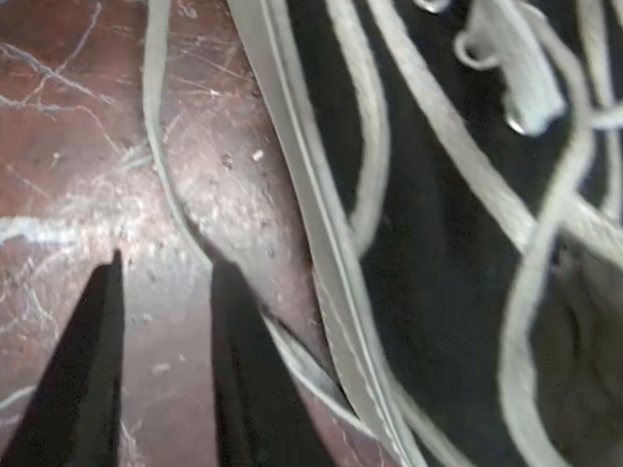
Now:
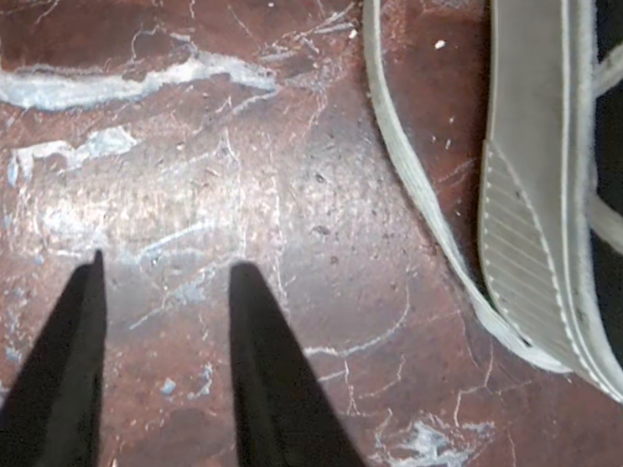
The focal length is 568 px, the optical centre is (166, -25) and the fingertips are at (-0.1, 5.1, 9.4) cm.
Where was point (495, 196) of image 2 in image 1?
[328, 322]
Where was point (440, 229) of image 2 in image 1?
[290, 349]
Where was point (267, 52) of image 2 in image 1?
[63, 204]
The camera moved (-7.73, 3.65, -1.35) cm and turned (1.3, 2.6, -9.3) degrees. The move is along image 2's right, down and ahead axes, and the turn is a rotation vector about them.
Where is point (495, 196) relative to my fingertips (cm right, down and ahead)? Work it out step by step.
Same point in image 1: (328, 322)
Lens distortion: small
Without the rotation = (328, 322) rotated by (-1.3, -2.6, 9.3) degrees = (244, 356)
Disparity in x = 244 - 495 = -251 px
Pixels from centre = 244 - 166 = 78 px
Depth = (focal length · move right - pixels from centre · move ahead) / disparity = (568 · (-7.73) - 78 · (-1.35)) / (-251) = (-4390.64 - (-105.3)) / (-251) = -4285.34 / (-251) = 17.1 cm
Right of the camera ≈ 10.0 cm
Down from the camera ≈ 6.3 cm
Offset = (right, down, depth) - fingertips = (10.0, 6.3, 17.1) - (-0.1, 5.1, 9.4) = (10.1, 1.2, 7.7) cm
Between the fingers? no
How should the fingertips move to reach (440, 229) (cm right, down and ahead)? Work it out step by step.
Same point in image 1: (290, 349)
Lens distortion: small
Without the rotation = (290, 349) rotated by (-1.3, -2.6, 9.3) degrees = (202, 378)
Disparity in x = 202 - 440 = -238 px
Pixels from centre = 202 - 166 = 36 px
Depth = (focal length · move right - pixels from centre · move ahead) / disparity = (568 · (-7.73) - 36 · (-1.35)) / (-238) = (-4390.64 - (-48.6)) / (-238) = -4342.04 / (-238) = 18.2 cm
Right of the camera ≈ 8.8 cm
Down from the camera ≈ 7.6 cm
Offset = (right, down, depth) - fingertips = (8.8, 7.6, 18.2) - (-0.1, 5.1, 9.4) = (8.9, 2.5, 8.8) cm
Between the fingers? no
